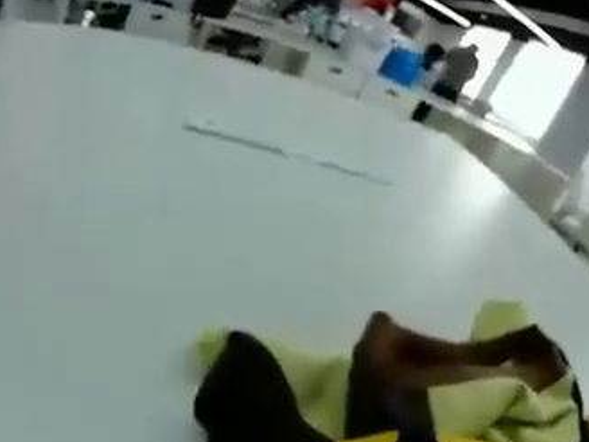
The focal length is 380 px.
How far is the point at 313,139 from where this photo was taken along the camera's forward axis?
1.819ft

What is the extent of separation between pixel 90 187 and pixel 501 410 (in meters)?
0.314

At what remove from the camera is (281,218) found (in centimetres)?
33.2

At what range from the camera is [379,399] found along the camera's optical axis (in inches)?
5.11

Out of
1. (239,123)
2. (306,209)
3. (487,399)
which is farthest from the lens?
(239,123)

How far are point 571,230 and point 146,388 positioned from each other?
365.3cm

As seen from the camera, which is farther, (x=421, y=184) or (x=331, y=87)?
(x=331, y=87)

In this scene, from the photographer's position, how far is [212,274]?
241mm

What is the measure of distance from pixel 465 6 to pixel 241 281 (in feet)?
21.144

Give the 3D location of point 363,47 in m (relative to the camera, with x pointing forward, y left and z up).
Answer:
(2.257, -0.369, 1.119)

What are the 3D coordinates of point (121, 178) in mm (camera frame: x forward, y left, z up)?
(303, 151, 39)

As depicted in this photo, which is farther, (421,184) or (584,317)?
(421,184)

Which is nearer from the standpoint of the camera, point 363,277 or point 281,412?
point 281,412

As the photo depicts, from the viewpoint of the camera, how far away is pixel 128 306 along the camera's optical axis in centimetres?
19.5

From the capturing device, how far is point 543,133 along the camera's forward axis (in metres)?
3.727

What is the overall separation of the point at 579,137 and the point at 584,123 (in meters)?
0.184

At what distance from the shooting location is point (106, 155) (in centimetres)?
32.9

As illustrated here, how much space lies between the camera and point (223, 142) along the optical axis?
17.32 inches

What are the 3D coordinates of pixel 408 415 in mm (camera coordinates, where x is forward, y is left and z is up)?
(123, -39, -72)

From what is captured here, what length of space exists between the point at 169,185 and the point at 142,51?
623mm

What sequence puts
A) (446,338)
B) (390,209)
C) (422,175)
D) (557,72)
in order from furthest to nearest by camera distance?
(557,72), (422,175), (390,209), (446,338)

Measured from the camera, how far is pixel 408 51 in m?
2.331
